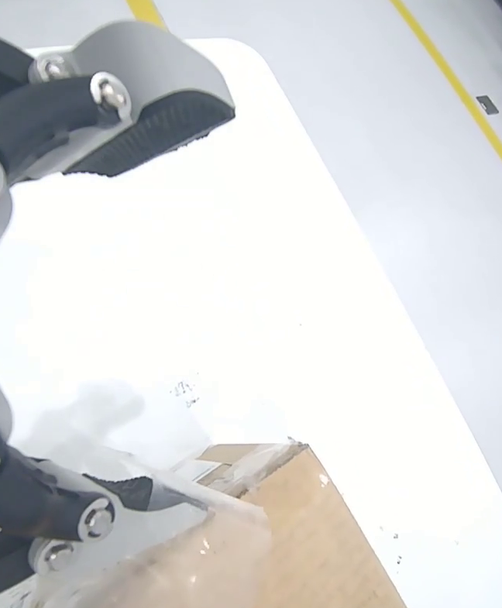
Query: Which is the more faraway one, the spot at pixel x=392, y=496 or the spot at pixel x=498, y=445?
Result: The spot at pixel x=498, y=445 sits farther back.
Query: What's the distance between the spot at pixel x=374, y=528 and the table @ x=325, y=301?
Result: Around 23.0cm.
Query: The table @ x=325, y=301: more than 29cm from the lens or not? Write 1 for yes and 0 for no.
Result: 1
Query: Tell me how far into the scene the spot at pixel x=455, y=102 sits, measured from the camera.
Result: 183.7cm.
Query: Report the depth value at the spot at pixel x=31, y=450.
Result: The camera is 26.8cm from the spot at pixel x=31, y=450.
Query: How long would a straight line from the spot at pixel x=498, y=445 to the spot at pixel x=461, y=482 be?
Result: Somewhere around 107.3cm.
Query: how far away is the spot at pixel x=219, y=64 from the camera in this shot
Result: It's roughly 48.0cm from the lens.
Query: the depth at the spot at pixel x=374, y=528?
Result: 34.7cm.
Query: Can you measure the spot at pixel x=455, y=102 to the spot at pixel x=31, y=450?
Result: Close to 223.3cm.
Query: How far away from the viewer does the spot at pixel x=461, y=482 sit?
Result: Looks like 39.9cm.
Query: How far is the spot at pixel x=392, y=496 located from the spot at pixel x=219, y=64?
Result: Straight line: 54.6cm.
